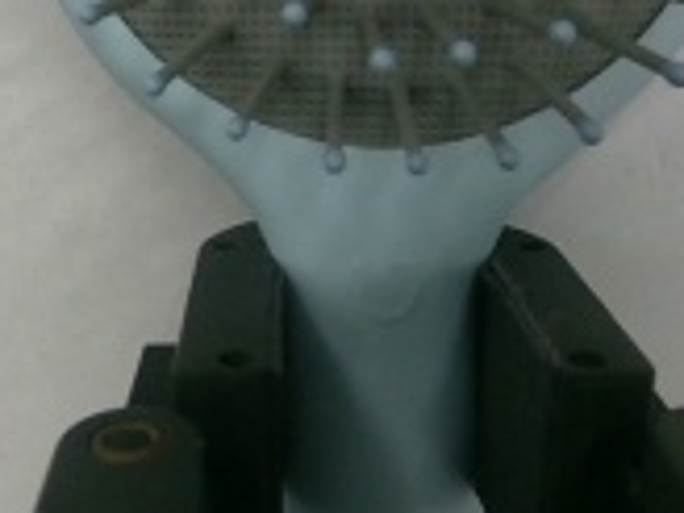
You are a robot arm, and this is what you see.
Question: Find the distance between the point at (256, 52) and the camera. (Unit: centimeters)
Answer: 8.0 cm.

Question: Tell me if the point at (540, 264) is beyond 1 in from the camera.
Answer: Yes.

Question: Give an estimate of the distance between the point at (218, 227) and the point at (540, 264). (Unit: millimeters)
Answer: 42 mm.

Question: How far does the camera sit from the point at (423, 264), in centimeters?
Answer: 8.5 cm.

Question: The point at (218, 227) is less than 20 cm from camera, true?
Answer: Yes.

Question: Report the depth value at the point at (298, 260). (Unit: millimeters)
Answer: 85 mm.

